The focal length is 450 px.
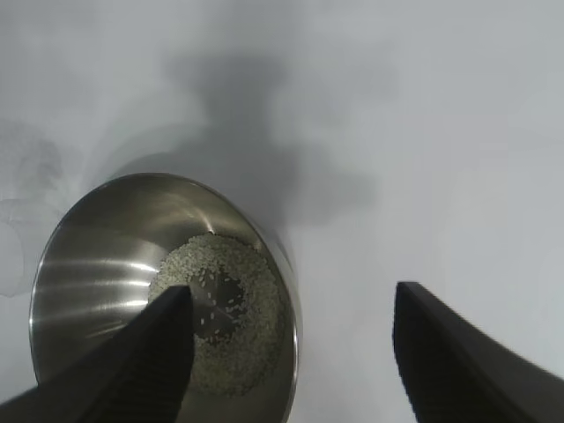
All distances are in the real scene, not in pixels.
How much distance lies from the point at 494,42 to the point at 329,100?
4.83 inches

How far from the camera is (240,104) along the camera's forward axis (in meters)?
0.378

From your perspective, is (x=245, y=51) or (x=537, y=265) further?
(x=245, y=51)

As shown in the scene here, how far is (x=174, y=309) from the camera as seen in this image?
103 millimetres

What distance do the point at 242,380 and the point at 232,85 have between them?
23.7cm

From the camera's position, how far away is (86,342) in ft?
1.111

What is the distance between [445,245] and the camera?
0.318 m

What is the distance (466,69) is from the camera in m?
0.327

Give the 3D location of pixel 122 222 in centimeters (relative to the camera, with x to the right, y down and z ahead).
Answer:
(-12.2, 1.6, 34.2)

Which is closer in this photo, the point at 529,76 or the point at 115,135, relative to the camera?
the point at 529,76

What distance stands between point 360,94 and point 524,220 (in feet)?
0.478

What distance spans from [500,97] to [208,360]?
290 millimetres

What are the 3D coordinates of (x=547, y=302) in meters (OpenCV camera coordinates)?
(0.170, 0.066, 0.296)

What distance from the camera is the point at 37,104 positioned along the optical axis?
17.47 inches

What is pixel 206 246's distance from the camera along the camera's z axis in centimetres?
36.7

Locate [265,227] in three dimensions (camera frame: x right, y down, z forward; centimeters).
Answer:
(-1.5, 2.1, 35.9)

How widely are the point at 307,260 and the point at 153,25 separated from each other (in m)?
0.255

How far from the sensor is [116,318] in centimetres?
35.9

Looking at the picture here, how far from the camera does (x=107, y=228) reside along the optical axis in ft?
1.110

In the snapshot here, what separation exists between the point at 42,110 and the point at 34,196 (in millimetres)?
83
